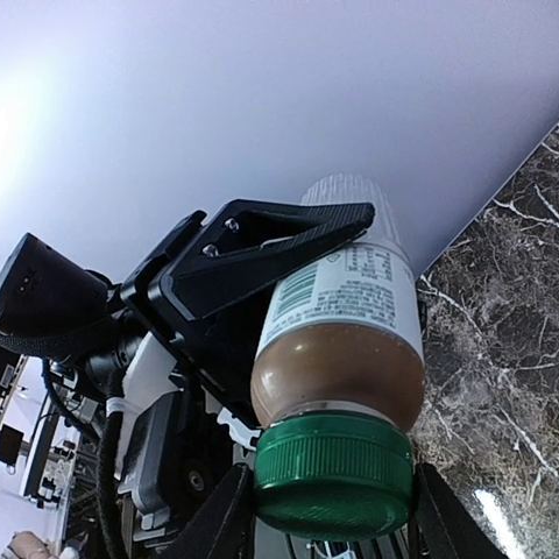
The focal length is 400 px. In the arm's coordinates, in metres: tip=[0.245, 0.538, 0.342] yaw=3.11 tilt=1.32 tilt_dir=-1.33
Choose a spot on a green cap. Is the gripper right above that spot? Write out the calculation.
Green cap: at (334, 471)
Where the gripper would land: (334, 482)
Error right in the image ≈ 0.014 m
Error up in the image ≈ -0.002 m
Image right, in the arm's axes = (cos(yaw), sin(yaw)) = (cos(3.11), sin(3.11)) = (-1.000, 0.032)
Image up, in the arm's axes = (-sin(yaw), cos(yaw)) = (-0.032, -1.000)
Move = error right × image right + error up × image up = 0.014 × (-1.000, 0.032) + (-0.002) × (-0.032, -1.000) = (-0.014, 0.002) m
New position = tip + move = (0.245, 0.538) + (-0.014, 0.002) = (0.231, 0.540) m
Distance to move = √((-0.014)² + 0.002²) = 0.014 m
Lined up (within 0.02 m)? 0.014 < 0.02, so yes
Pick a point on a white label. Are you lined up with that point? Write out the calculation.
White label: at (360, 284)
Where the gripper would land: (334, 482)
Error right in the image ≈ 0.016 m
Error up in the image ≈ 0.056 m
Image right, in the arm's axes = (cos(yaw), sin(yaw)) = (cos(3.11), sin(3.11)) = (-1.000, 0.032)
Image up, in the arm's axes = (-sin(yaw), cos(yaw)) = (-0.032, -1.000)
Move = error right × image right + error up × image up = 0.016 × (-1.000, 0.032) + 0.056 × (-0.032, -1.000) = (-0.018, -0.055) m
New position = tip + move = (0.245, 0.538) + (-0.018, -0.055) = (0.227, 0.483) m
Distance to move = √((-0.018)² + (-0.055)²) = 0.058 m
Lined up (within 0.02 m)? 0.058 ≥ 0.02, so no
